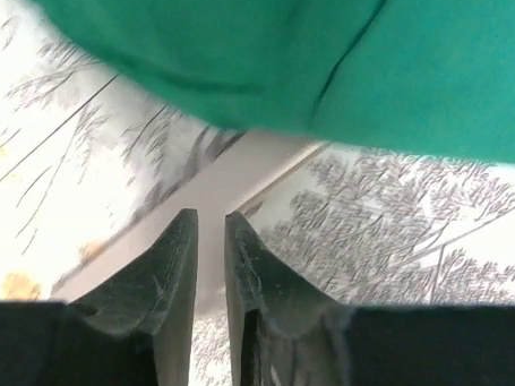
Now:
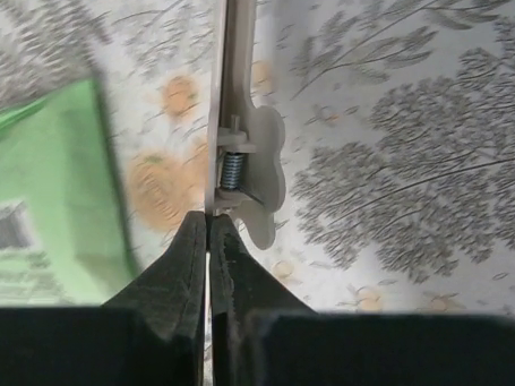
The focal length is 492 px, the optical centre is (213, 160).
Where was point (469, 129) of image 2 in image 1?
[320, 262]
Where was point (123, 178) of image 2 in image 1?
out of view
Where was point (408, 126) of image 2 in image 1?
hidden
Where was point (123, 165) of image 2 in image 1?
out of view
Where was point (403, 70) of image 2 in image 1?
hidden
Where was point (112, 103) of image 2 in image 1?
out of view
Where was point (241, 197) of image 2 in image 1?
moved
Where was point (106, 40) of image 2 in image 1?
out of view
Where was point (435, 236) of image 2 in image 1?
hidden
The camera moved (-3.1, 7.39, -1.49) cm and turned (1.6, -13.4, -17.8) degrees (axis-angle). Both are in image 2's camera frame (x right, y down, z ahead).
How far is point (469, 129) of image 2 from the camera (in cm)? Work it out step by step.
Same point in image 1: (320, 262)
Lens distortion: small
Without the rotation = (320, 262) rotated by (-1.6, 13.4, 17.8) degrees = (406, 333)
Shift in y = 333 - 129 = 204 px
Pixels from centre = 333 - 160 = 173 px
Depth = (focal length * move down - pixels from centre * move ahead) / shift = (492 * 7.39 - 173 * (-1.49)) / 204 = (3635.88 - (-257.77)) / 204 = 3893.65 / 204 = 19.1 cm
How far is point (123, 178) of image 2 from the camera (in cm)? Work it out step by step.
Same point in image 1: out of view, so can't triangulate
Depth by eye ~ 27.8 cm
